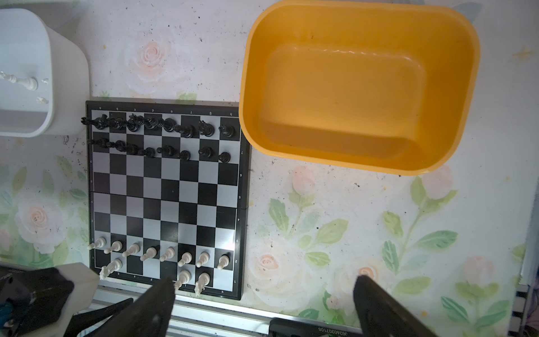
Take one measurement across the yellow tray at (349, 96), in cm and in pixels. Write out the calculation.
True size ≈ 24.5 cm
Opposite edges: (243, 66), (472, 98)
Size in the image = √((472 - 243)² + (98 - 66)²) = 231 px
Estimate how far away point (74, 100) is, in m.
0.298
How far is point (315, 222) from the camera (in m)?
0.293
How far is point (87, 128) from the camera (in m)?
0.317
